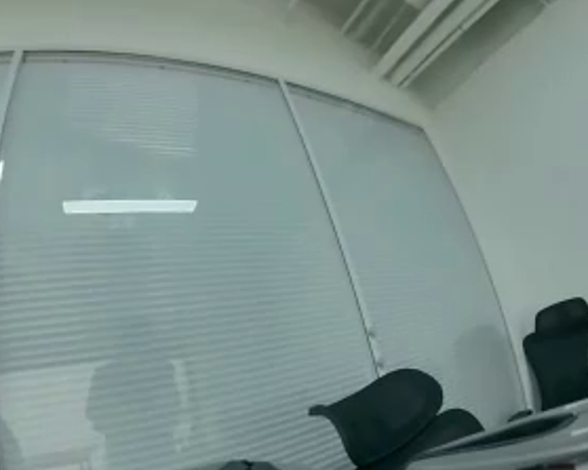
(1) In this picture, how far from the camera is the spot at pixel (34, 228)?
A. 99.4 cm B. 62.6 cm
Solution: B
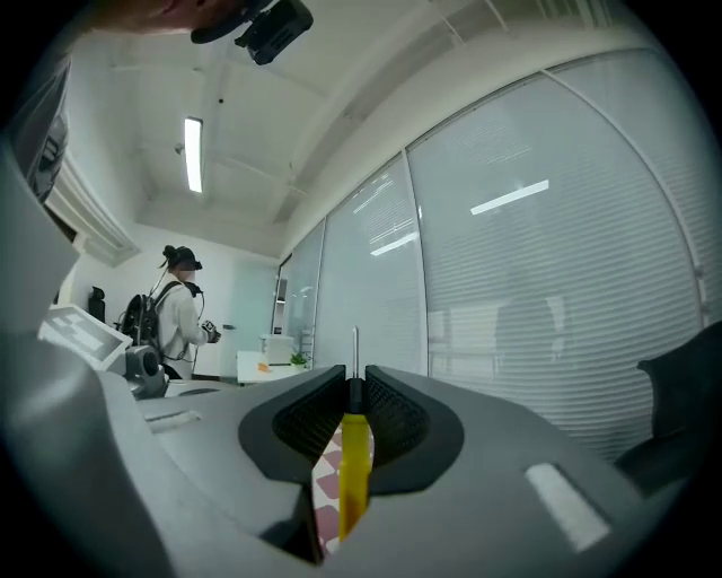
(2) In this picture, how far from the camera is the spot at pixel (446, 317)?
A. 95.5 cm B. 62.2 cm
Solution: B
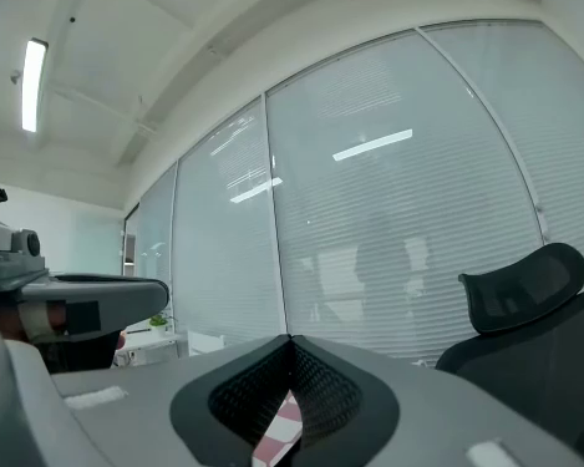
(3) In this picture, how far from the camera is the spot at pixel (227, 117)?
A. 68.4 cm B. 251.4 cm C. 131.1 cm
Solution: C
